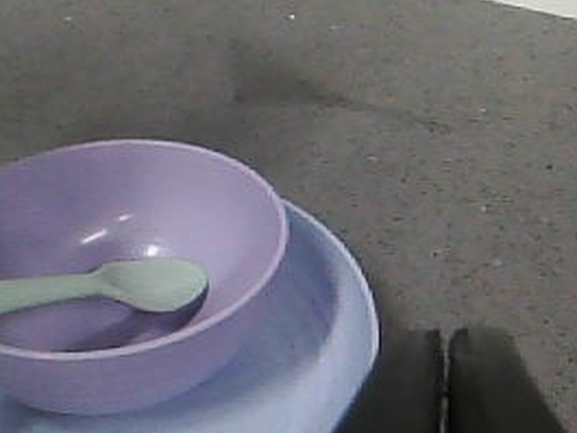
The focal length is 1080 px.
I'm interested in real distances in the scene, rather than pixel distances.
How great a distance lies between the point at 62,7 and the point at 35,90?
101mm

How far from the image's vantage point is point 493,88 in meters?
0.61

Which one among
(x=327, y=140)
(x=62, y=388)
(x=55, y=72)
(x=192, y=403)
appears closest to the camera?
(x=62, y=388)

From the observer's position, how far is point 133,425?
0.41 m

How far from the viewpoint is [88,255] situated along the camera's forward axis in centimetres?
47.7

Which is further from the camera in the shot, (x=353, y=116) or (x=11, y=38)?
(x=11, y=38)

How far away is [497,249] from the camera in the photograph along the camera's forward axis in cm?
49.7

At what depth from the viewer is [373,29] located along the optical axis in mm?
676

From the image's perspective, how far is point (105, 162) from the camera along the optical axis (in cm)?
46.7

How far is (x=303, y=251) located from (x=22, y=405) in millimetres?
121

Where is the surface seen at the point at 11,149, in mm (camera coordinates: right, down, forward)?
(-137, -35, 573)

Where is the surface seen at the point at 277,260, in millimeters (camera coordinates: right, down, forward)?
(-4, 16, 398)

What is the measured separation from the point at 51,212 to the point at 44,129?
0.431ft

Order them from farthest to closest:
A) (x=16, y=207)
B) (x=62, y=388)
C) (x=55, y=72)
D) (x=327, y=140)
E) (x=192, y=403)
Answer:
(x=55, y=72) > (x=327, y=140) > (x=16, y=207) > (x=192, y=403) > (x=62, y=388)

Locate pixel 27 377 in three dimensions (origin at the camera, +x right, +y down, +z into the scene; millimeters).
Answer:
(-83, 51, 373)

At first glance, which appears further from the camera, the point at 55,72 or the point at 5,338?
the point at 55,72

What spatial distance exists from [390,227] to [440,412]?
414 millimetres

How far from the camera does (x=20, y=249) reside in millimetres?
459

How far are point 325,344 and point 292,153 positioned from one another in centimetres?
16.0

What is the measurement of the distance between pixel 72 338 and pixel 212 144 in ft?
0.52

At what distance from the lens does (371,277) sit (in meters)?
0.48

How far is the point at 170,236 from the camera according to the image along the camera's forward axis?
48.3 cm
